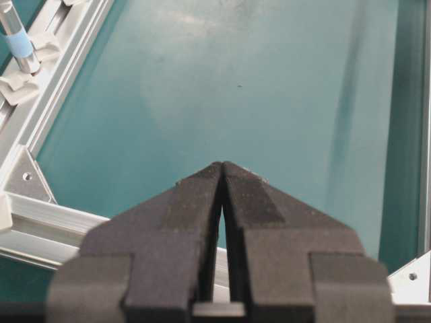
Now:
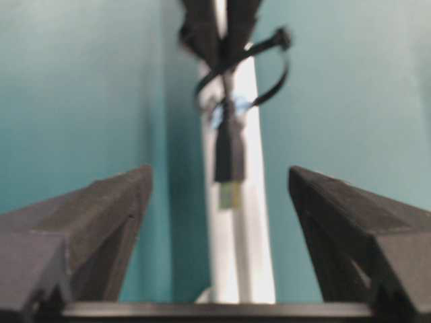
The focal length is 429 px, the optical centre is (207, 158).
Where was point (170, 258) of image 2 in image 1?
[378, 223]
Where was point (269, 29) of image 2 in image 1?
out of view
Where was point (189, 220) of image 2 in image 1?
[399, 197]
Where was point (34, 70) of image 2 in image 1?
[285, 46]
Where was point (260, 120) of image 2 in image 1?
out of view
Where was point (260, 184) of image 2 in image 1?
out of view
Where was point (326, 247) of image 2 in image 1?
on the gripper
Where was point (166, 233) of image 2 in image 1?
[377, 202]
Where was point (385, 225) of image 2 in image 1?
on the gripper
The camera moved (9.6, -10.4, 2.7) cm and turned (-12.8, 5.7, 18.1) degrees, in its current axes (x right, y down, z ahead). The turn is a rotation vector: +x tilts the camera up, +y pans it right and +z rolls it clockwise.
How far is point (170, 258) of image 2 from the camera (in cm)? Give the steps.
Match in image 1: (378, 223)
Lens distortion: small
Corrected for the turn = (378, 223) rotated by (12.8, -5.7, -18.1) degrees = (328, 79)
Shift in y = 79 − 258 = -179 px
Pixels from centre = 79 − 158 = -79 px
Depth = (focal length × move down − pixels from centre × move ahead) ÷ shift = (429 × (-10.4) − (-79) × 2.7) ÷ (-179) = (-4461.6 − (-213.3)) ÷ (-179) = -4248.3 ÷ (-179) = 23.7 cm
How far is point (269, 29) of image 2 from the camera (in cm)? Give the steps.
Match in image 1: out of view, so can't triangulate
Depth by eye ≈ 27.6 cm
